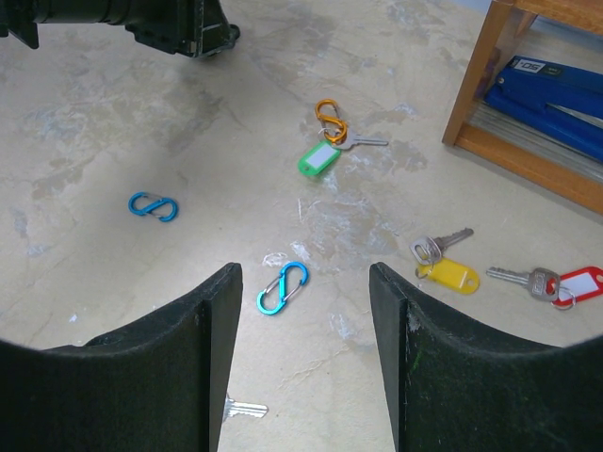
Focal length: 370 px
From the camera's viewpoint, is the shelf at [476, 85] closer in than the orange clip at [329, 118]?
yes

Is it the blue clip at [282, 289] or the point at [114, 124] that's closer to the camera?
the blue clip at [282, 289]

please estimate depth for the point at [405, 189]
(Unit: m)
0.33 metres

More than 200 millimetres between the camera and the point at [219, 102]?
yes

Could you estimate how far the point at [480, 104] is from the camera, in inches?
13 inches

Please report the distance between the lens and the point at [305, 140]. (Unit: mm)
357 millimetres

